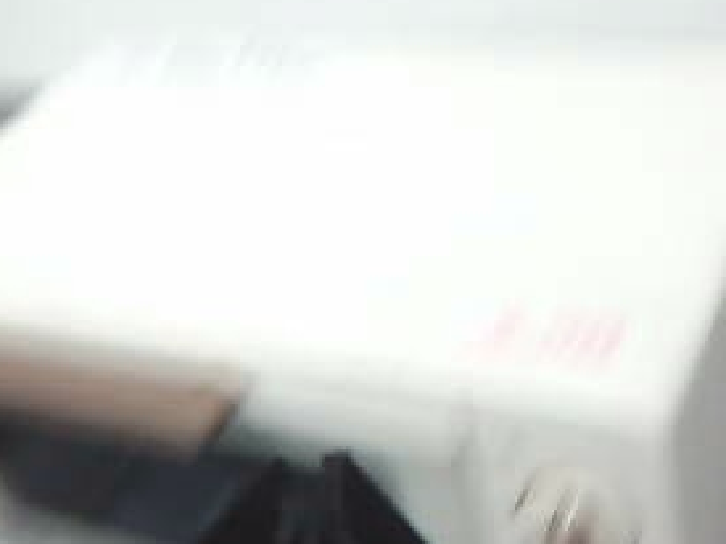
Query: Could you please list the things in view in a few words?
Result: White boxy object, brownish patch, dark gripper tips
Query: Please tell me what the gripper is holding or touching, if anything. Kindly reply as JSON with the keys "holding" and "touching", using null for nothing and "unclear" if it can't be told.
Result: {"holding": "unclear", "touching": "unclear"}
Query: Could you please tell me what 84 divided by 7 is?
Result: 84 divided by 7 is 12.
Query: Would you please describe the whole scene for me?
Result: The photo is very blurry and overexposed, with a large, bright white, boxy object filling most of the view. Faint reddish marks show on its surface toward the right, and a shiny, roundish detail sits near the bottom right. A brownish patch and dark areas are at the lower left, and a dark pointed shape that is probably the gripper is at the bottom.
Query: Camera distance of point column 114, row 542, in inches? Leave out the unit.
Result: 21.5
